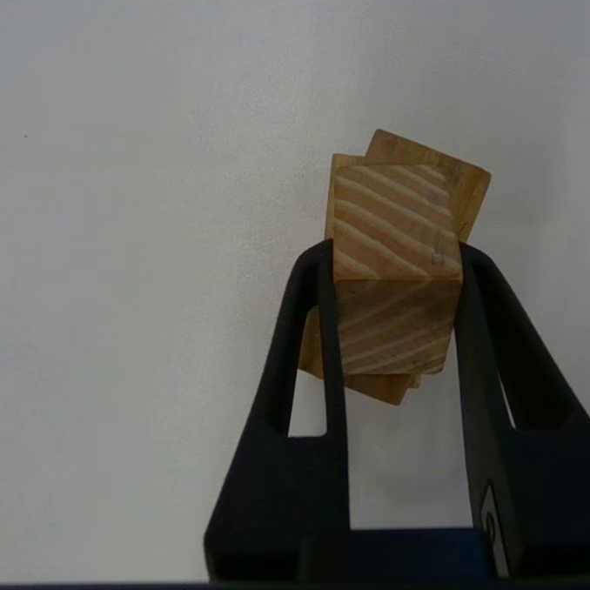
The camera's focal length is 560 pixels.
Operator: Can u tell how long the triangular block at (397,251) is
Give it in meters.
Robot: 0.049 m.
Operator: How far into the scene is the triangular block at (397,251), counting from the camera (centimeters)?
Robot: 11.6 cm.
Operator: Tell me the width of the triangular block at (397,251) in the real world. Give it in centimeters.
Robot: 2.6 cm.
